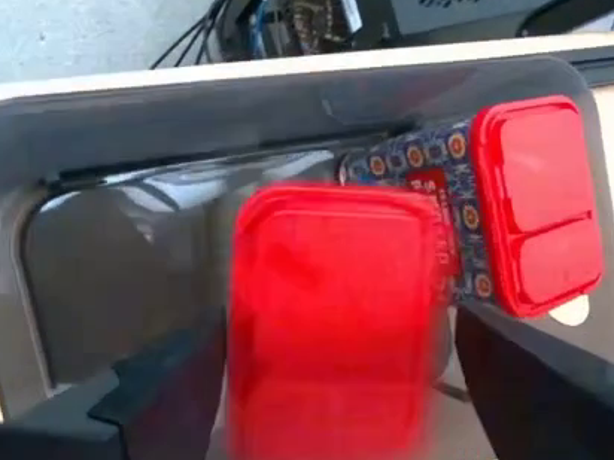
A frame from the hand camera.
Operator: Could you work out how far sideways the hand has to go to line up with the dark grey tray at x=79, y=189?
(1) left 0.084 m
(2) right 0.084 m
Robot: (1) left 0.084 m
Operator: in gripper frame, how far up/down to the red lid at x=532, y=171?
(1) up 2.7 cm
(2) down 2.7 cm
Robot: (1) up 2.7 cm
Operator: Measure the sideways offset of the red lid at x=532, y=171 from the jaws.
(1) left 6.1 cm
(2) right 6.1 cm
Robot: (2) right 6.1 cm
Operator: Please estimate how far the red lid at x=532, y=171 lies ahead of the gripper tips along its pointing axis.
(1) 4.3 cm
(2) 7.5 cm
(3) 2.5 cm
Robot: (1) 4.3 cm
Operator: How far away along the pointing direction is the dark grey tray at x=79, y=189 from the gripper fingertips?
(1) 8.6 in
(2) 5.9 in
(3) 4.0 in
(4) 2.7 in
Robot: (4) 2.7 in
